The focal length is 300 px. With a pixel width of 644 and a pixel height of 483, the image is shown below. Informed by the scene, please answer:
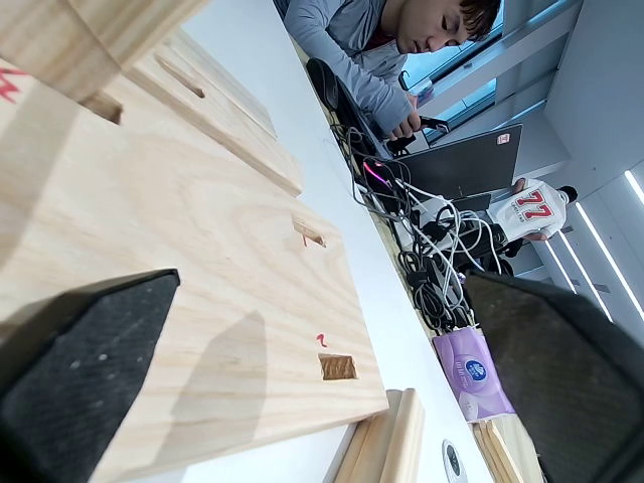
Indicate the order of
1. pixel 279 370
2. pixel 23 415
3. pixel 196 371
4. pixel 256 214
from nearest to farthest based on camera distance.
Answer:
pixel 23 415, pixel 196 371, pixel 279 370, pixel 256 214

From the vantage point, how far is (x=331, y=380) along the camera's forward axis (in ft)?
0.528

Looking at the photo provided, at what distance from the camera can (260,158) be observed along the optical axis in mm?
202

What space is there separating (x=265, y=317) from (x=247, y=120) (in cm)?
15.1

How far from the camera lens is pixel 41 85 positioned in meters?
0.099

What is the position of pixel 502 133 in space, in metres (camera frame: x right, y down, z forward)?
(0.387, -0.269, 0.655)

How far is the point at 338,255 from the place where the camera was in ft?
0.802

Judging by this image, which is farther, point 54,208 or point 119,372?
point 54,208

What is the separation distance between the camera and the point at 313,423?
0.449 ft

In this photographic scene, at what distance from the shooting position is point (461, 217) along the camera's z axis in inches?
27.85

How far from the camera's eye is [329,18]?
819 millimetres

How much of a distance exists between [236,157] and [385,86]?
80.9cm

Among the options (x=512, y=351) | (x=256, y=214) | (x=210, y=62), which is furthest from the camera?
(x=210, y=62)

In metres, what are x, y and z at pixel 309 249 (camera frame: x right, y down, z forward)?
(-0.009, -0.007, 0.209)

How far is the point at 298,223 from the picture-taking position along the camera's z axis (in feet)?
0.705

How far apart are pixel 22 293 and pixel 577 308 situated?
4.89 inches

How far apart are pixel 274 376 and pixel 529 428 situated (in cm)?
9.0

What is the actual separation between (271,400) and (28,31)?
0.154 m

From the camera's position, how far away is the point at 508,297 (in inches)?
3.02

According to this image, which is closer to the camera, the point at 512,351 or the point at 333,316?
the point at 512,351

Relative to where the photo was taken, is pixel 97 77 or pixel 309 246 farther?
pixel 309 246

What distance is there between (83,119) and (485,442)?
1.736 feet

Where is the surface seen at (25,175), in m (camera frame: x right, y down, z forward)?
(-0.084, -0.024, 0.086)
